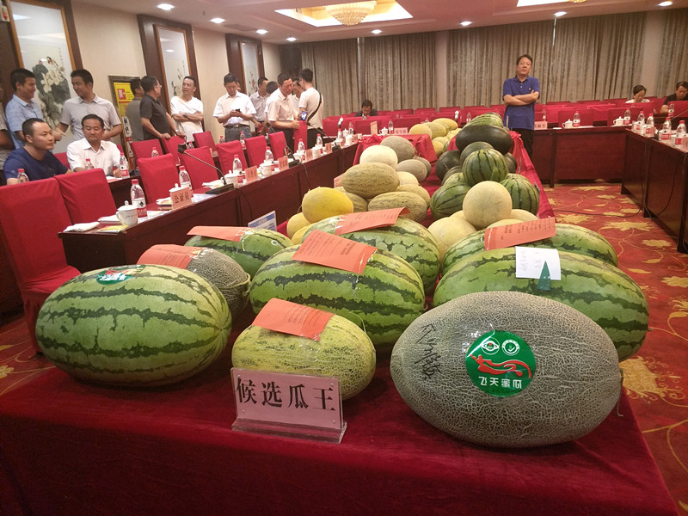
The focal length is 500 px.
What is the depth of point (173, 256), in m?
1.246
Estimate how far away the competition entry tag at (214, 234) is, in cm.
136.6
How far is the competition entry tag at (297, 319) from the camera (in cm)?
87.6
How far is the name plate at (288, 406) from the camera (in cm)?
84.9
